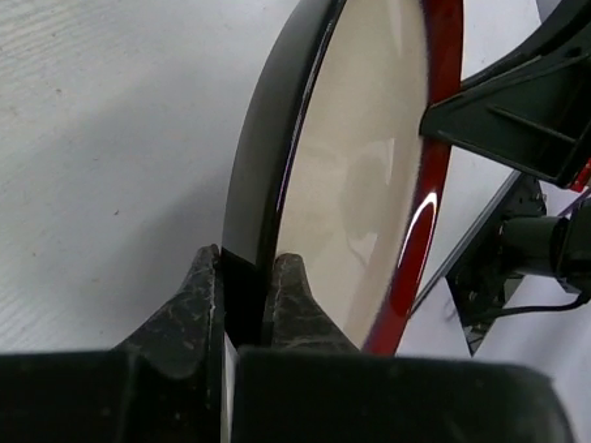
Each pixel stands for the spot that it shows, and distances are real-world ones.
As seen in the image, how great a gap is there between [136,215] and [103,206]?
1.9 cm

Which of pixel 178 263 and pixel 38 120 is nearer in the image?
pixel 38 120

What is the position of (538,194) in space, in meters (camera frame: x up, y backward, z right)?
(0.031, -0.604, 0.282)

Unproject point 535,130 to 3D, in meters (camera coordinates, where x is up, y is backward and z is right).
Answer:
(0.047, -0.269, 0.125)

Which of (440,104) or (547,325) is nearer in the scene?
(440,104)

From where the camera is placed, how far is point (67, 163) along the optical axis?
0.845 feet

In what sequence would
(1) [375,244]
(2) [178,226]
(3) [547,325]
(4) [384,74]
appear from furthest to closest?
1. (3) [547,325]
2. (2) [178,226]
3. (1) [375,244]
4. (4) [384,74]

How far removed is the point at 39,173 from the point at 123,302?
0.08 meters

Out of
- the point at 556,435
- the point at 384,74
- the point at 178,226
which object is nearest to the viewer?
the point at 556,435

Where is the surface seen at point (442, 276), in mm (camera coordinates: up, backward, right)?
(-52, -490, 139)

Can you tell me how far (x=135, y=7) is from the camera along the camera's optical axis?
0.907 feet

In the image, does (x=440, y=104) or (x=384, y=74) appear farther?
(x=440, y=104)

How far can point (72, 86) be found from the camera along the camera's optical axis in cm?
25.7

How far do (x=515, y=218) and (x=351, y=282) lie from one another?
36.6 centimetres

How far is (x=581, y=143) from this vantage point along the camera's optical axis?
0.861ft

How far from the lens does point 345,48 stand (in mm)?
195

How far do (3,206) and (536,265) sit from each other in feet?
1.54

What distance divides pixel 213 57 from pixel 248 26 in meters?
0.04

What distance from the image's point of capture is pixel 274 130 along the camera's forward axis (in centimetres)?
11.9

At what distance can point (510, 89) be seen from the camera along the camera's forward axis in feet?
0.85

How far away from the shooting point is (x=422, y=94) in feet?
0.84

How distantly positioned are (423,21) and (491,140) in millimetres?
76

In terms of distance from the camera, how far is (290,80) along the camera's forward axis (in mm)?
121
